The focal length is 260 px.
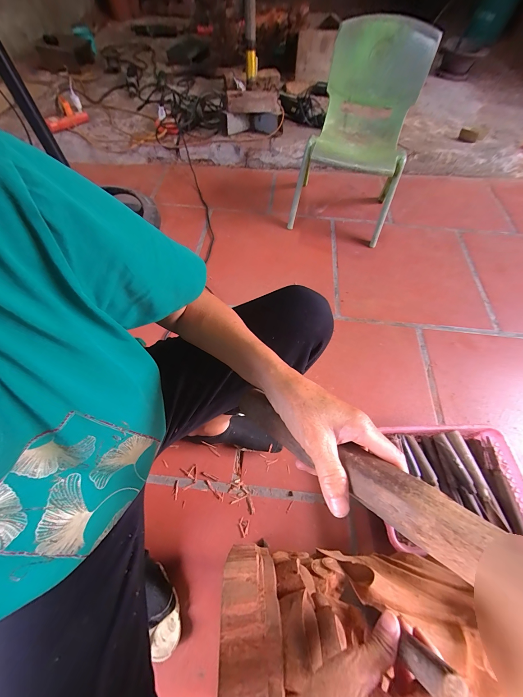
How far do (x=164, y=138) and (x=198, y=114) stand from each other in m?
0.22

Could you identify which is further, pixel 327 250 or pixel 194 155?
pixel 194 155

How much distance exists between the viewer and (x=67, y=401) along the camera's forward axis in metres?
0.21

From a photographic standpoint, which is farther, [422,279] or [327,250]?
[327,250]

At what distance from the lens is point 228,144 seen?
3.718 ft

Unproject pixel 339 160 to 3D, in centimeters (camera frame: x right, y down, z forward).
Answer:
(24.1, -57.9, 79.7)

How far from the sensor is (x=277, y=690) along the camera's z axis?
258 mm

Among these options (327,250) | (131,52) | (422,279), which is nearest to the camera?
(422,279)

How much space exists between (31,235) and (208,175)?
124.7cm

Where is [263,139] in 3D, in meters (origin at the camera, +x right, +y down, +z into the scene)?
(0.009, -0.937, 1.156)

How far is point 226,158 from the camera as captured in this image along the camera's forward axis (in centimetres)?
117.2

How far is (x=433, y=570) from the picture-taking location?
37.7 cm

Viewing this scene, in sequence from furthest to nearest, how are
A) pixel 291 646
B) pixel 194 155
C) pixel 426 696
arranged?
pixel 194 155 > pixel 291 646 > pixel 426 696

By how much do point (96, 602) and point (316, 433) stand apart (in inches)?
12.77

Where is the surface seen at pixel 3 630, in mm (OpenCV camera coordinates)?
(-282, 308, 283)

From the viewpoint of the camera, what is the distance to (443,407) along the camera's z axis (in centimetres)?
71.2

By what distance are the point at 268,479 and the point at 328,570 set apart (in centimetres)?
25.6

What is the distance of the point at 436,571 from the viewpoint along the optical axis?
0.38m

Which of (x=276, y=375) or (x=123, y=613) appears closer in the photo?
(x=276, y=375)

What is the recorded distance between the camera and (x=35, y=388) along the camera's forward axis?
0.19 meters

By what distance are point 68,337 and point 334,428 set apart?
224mm

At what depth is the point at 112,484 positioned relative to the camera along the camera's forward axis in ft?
0.94

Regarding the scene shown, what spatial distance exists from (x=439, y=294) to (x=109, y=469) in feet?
3.40
